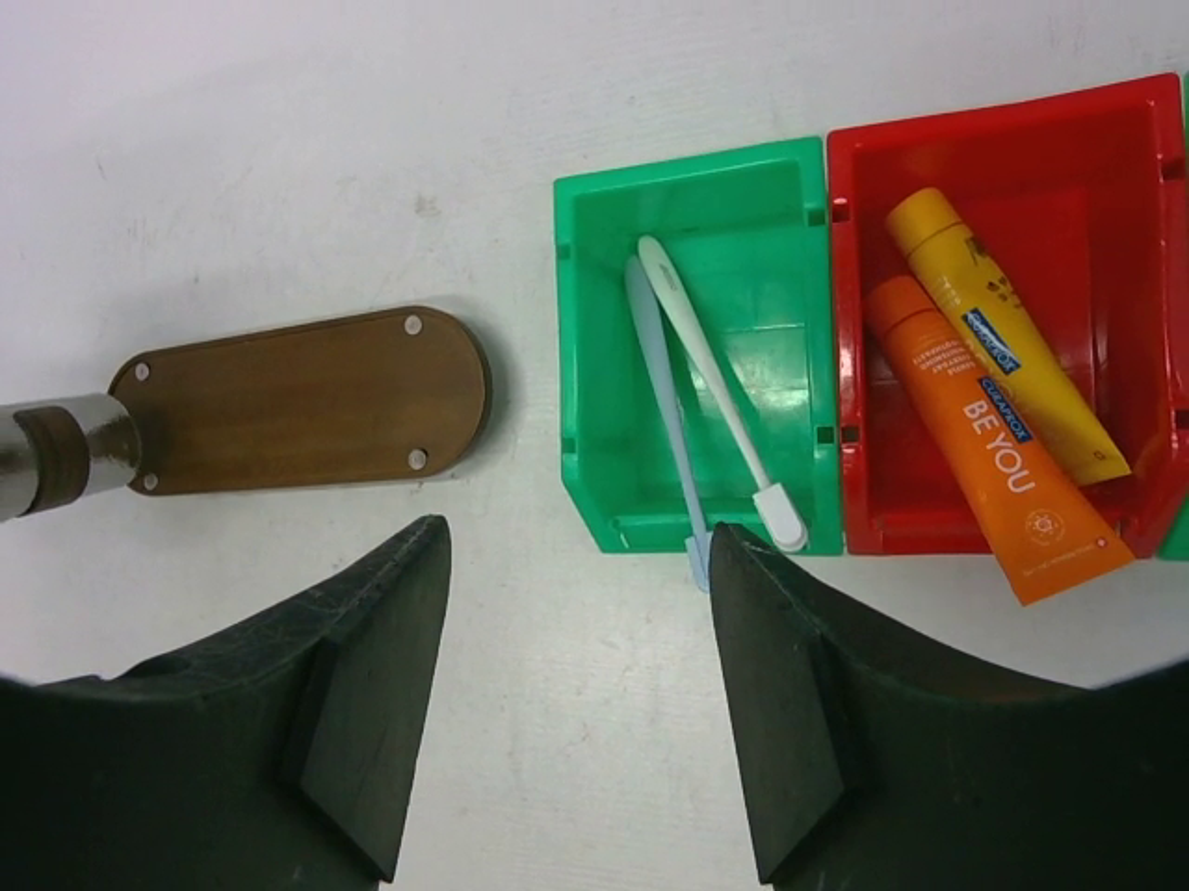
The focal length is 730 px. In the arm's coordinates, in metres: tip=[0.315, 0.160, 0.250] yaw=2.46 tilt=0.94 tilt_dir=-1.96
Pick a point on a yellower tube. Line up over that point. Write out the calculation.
Yellower tube: pixel (968, 286)
Where the gripper would land: (755, 489)
Offset right in the image ≈ 0.097 m
Offset up in the image ≈ 0.092 m
Image right, in the arm's axes = (cos(yaw), sin(yaw)) = (cos(2.46), sin(2.46)) = (-0.777, 0.630)
Image up, in the arm's axes = (-sin(yaw), cos(yaw)) = (-0.630, -0.777)
Move = offset right × image right + offset up × image up = 0.097 × (-0.777, 0.630) + 0.092 × (-0.630, -0.777) = (-0.133, -0.010) m
New position = tip + move = (0.315, 0.160) + (-0.133, -0.010) = (0.182, 0.150) m
Distance to move = √((-0.133)² + (-0.010)²) = 0.133 m
Lined up already (within 0.02 m)? 0.133 ≥ 0.02, so no
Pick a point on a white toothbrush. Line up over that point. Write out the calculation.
White toothbrush: pixel (783, 520)
Where the gripper would land: (755, 489)
Offset right in the image ≈ 0.021 m
Offset up in the image ≈ -0.010 m
Image right, in the arm's axes = (cos(yaw), sin(yaw)) = (cos(2.46), sin(2.46)) = (-0.777, 0.630)
Image up, in the arm's axes = (-sin(yaw), cos(yaw)) = (-0.630, -0.777)
Move = offset right × image right + offset up × image up = 0.021 × (-0.777, 0.630) + (-0.010) × (-0.630, -0.777) = (-0.010, 0.021) m
New position = tip + move = (0.315, 0.160) + (-0.010, 0.021) = (0.305, 0.181) m
Distance to move = √((-0.010)² + 0.021²) = 0.023 m
Lined up already (within 0.02 m)? 0.023 ≥ 0.02, so no
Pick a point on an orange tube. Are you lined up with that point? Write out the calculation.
Orange tube: pixel (1050, 539)
Where the gripper would land: (755, 489)
Offset right in the image ≈ 0.123 m
Offset up in the image ≈ -0.015 m
Image right, in the arm's axes = (cos(yaw), sin(yaw)) = (cos(2.46), sin(2.46)) = (-0.777, 0.630)
Image up, in the arm's axes = (-sin(yaw), cos(yaw)) = (-0.630, -0.777)
Move = offset right × image right + offset up × image up = 0.123 × (-0.777, 0.630) + (-0.015) × (-0.630, -0.777) = (-0.086, 0.089) m
New position = tip + move = (0.315, 0.160) + (-0.086, 0.089) = (0.229, 0.249) m
Distance to move = √((-0.086)² + 0.089²) = 0.124 m
Lined up (within 0.02 m)? 0.124 ≥ 0.02, so no
